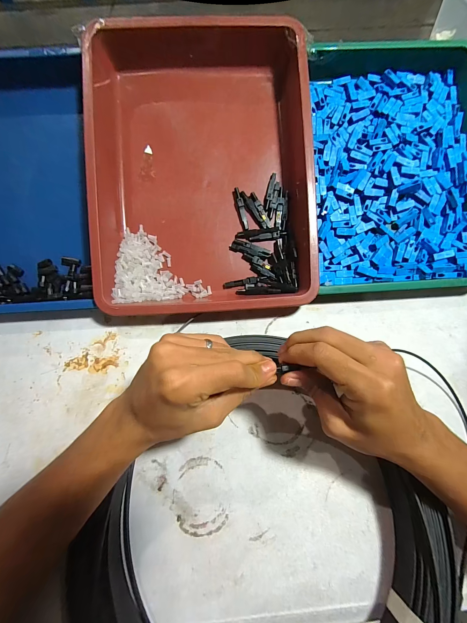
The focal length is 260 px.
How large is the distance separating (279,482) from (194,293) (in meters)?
0.238

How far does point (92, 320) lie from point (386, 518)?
0.392m

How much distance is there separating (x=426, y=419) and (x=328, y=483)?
4.79 inches

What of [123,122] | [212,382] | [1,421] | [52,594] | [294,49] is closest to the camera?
[212,382]

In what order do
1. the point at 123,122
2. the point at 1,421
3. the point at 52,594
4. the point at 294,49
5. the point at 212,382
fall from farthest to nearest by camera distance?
1. the point at 123,122
2. the point at 294,49
3. the point at 1,421
4. the point at 52,594
5. the point at 212,382

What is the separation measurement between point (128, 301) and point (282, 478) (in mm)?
263

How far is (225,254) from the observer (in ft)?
1.178

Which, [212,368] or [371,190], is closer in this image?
[212,368]

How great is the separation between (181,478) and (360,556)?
0.589 feet

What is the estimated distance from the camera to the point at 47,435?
11.17 inches

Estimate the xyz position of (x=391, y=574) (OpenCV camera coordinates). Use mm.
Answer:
(139, 232, 230)

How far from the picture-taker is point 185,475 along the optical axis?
0.269 meters

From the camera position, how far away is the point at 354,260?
0.348m

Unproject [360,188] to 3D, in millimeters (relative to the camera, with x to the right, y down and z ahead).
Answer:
(167, -163, 346)

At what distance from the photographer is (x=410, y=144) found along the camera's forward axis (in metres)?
0.348

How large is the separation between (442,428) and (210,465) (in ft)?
0.697

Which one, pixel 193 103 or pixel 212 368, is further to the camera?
pixel 193 103

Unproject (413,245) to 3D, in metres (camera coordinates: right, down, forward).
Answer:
(0.238, -0.087, 0.346)

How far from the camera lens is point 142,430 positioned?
0.194m

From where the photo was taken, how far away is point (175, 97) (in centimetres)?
36.0

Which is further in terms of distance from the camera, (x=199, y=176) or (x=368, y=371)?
(x=199, y=176)

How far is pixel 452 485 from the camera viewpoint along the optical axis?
0.192 meters

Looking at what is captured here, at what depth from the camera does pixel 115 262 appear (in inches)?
13.06
